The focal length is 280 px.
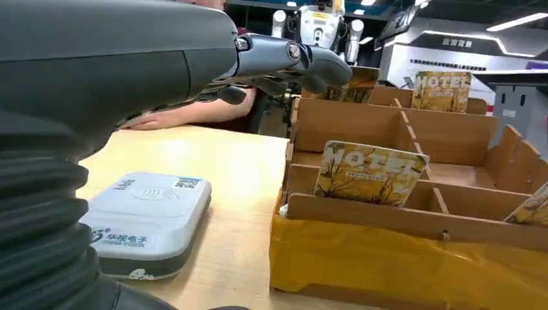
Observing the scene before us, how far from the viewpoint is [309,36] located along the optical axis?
1761mm

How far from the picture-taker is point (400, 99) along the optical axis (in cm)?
26.9

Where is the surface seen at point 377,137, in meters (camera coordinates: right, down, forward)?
(0.089, -0.017, 0.248)

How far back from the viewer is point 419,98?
0.26m

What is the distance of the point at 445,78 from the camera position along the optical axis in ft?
0.83

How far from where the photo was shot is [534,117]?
1013 mm

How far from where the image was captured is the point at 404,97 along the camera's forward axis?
26.9 centimetres

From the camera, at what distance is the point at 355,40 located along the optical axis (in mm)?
1797

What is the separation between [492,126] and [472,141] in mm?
20

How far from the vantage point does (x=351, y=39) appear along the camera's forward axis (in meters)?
1.80

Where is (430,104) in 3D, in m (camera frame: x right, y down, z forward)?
(0.142, -0.049, 0.258)

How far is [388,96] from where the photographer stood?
0.885 ft

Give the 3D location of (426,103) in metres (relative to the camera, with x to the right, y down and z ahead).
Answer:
(0.139, -0.051, 0.259)
